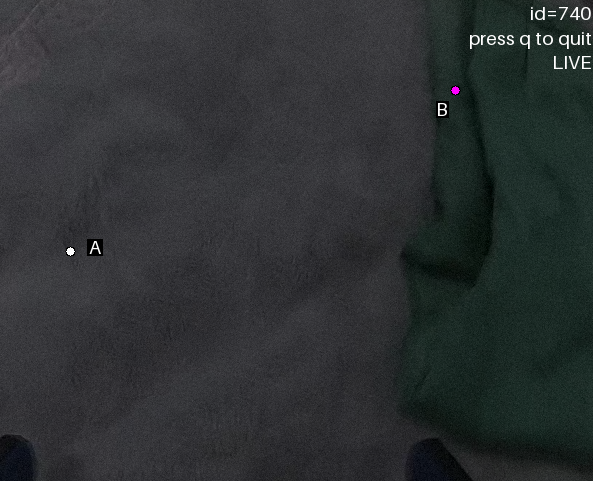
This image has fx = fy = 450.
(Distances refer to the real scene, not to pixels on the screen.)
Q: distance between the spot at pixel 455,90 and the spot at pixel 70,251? ~18.6 cm.
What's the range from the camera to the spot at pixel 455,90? ~20.4 cm.
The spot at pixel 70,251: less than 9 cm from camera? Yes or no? No.
